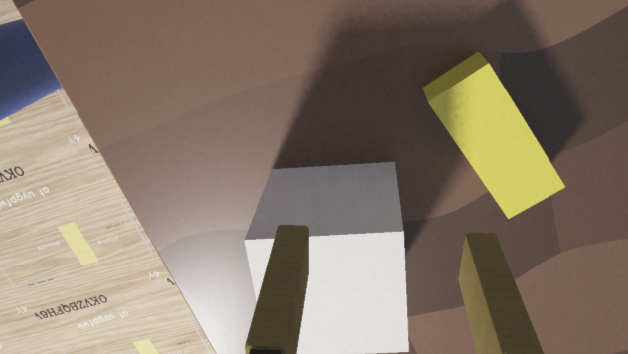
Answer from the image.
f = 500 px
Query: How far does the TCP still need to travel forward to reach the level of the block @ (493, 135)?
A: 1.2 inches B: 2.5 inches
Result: B
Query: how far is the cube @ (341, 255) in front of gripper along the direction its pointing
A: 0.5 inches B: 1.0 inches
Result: B
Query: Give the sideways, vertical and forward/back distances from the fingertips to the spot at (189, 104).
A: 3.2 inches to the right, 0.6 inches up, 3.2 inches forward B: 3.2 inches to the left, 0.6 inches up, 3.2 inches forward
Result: B
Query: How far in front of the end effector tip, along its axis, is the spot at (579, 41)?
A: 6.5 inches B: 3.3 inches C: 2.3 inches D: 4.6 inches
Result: B
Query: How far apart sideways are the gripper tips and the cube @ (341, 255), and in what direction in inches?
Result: 0.6 inches to the left.
